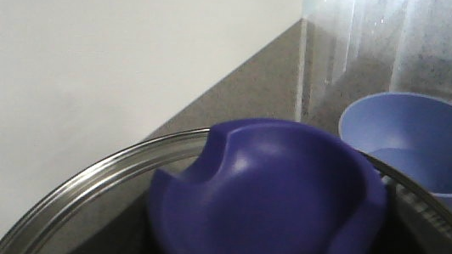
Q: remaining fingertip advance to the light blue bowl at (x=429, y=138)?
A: 30.8 cm along the approach axis.
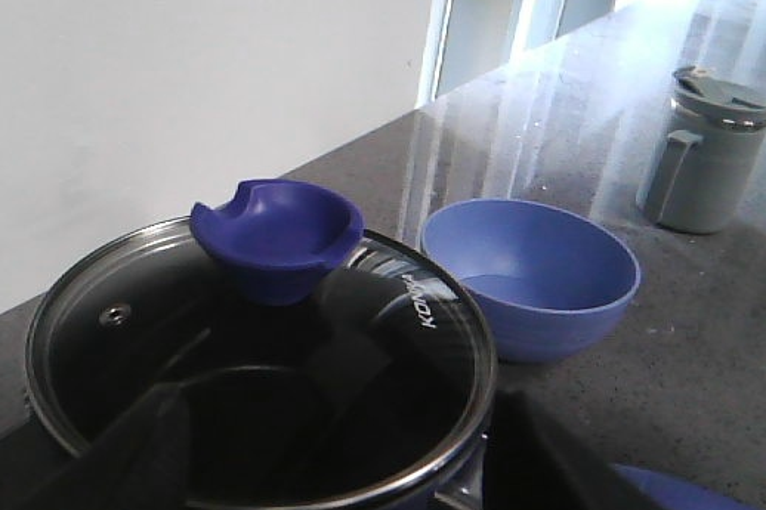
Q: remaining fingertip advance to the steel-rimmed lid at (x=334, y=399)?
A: 10.8 cm along the approach axis.
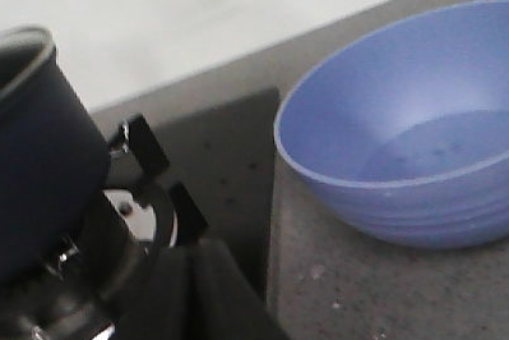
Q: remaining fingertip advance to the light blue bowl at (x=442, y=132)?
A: 23.1 cm along the approach axis.
